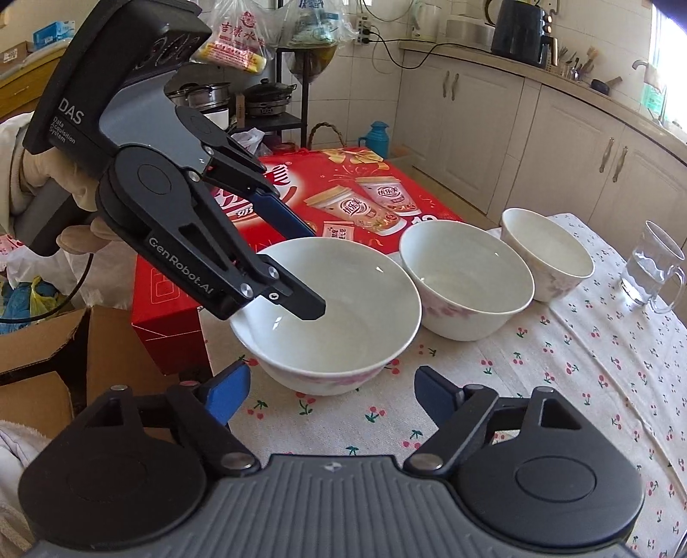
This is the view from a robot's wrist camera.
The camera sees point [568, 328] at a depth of 9.8 in.
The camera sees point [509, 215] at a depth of 11.1 in.
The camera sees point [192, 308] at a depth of 10.6 in.
